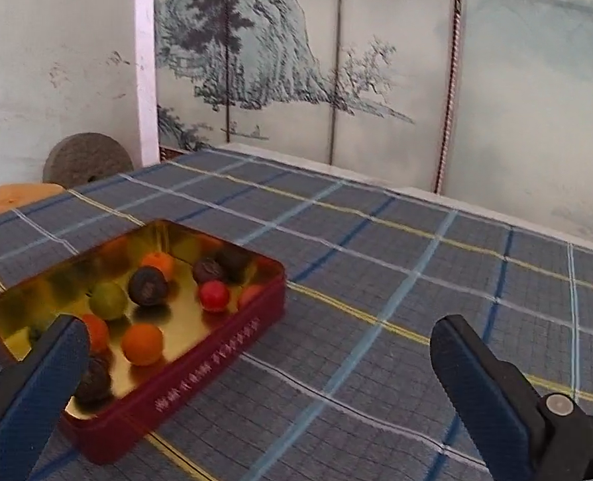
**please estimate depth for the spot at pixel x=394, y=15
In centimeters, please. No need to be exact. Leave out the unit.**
98

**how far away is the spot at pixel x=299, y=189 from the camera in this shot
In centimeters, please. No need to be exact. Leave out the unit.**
68

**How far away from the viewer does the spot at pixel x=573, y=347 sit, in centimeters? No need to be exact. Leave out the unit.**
34

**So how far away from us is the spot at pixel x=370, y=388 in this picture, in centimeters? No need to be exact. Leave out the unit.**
31

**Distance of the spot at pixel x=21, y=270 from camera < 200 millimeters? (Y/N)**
N

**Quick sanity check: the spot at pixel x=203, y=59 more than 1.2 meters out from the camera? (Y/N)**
Y

